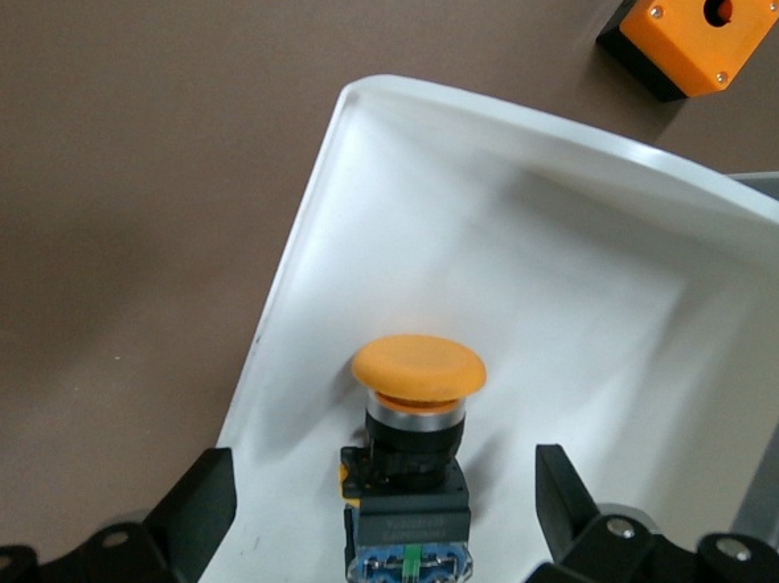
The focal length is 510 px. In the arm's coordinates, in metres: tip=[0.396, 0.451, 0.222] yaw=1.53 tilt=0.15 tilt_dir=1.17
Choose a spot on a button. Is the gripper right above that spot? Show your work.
Button: at (415, 444)
Going straight down, the gripper lands at: (384, 453)
Offset right in the picture ≈ 0.009 m
Offset up in the picture ≈ 0.011 m
Picture right, in the arm's axes = (cos(yaw), sin(yaw)) = (cos(1.53), sin(1.53)) = (0.041, 0.999)
Picture up, in the arm's axes = (-sin(yaw), cos(yaw)) = (-0.999, 0.041)
Move = offset right × picture right + offset up × picture up = 0.009 × (0.041, 0.999) + 0.011 × (-0.999, 0.041) = (-0.011, 0.009) m
Goal = tip + move = (0.396, 0.451) + (-0.011, 0.009) = (0.385, 0.460) m
Distance to move = √((-0.011)² + 0.009²) = 0.014 m
Lined up (within 0.02 m)? 0.014 < 0.02, so yes
